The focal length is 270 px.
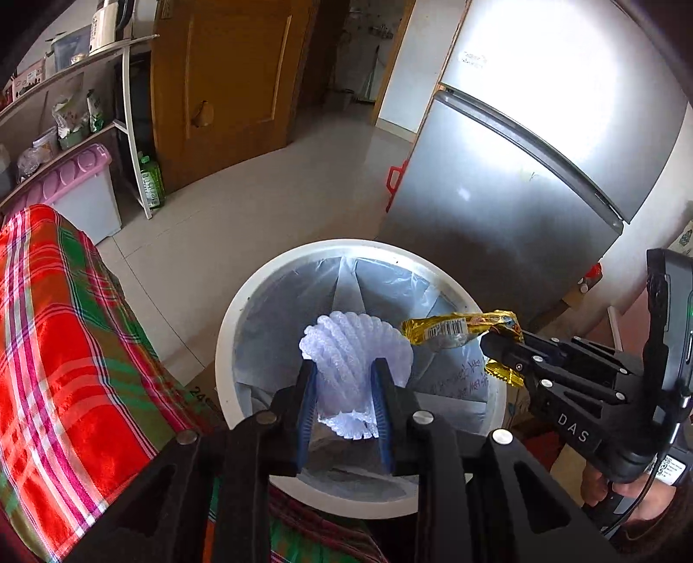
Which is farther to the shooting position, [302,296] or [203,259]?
[203,259]

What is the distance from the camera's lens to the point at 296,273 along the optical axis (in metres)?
0.242

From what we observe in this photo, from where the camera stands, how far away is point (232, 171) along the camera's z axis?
111.2 cm

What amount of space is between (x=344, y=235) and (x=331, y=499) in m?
0.960

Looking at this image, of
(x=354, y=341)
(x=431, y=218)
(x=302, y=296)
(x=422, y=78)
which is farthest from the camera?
(x=422, y=78)

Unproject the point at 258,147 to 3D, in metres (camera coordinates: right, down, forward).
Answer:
(-0.443, -0.789, 1.192)

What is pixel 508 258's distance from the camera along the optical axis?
0.499 meters

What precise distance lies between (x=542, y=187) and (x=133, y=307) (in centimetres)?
106.7

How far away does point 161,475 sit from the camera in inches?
1.80

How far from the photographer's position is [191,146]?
86.9 centimetres

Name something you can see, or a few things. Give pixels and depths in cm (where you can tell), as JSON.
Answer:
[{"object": "white round trash bin", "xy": [225, 328], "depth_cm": 17.7}, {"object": "white foam net sleeve", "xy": [346, 346]}, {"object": "silver fridge", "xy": [519, 182], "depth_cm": 39.3}]

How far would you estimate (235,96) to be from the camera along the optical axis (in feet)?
2.819

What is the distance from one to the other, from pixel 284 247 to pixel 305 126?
134.8cm

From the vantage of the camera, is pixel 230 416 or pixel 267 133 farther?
pixel 267 133

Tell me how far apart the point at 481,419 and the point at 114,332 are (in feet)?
1.083

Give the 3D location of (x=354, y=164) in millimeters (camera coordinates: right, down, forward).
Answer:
(71, -783, 1423)

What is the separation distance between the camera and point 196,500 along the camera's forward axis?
0.045m

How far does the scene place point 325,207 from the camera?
1.095 metres
